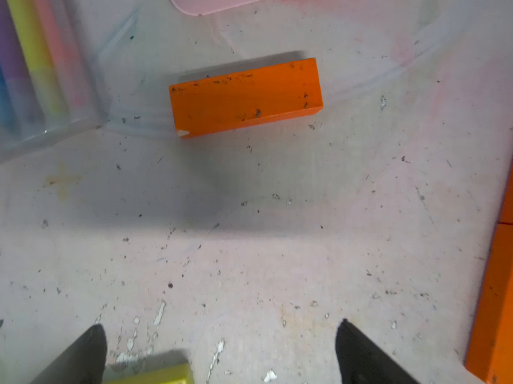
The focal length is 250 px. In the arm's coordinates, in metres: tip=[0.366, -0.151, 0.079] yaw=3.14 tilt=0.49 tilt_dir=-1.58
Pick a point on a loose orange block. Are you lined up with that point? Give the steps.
Loose orange block: pixel (245, 97)
Where the gripper would land: (220, 271)
Offset right in the image ~ 0.015 m
Offset up in the image ~ 0.101 m
Image right, in the arm's axes = (cos(yaw), sin(yaw)) = (cos(3.14), sin(3.14)) = (-1.000, 0.002)
Image up, in the arm's axes = (-sin(yaw), cos(yaw)) = (-0.002, -1.000)
Move = offset right * image right + offset up * image up = 0.015 * (-1.000, 0.002) + 0.101 * (-0.002, -1.000) = (-0.015, -0.101) m
Target = tip + move = (0.366, -0.151) + (-0.015, -0.101) = (0.351, -0.252) m
Length of the move = sqrt((-0.015)**2 + (-0.101)**2) = 0.102 m
Lined up (within 0.02 m)? 0.102 >= 0.02, so no
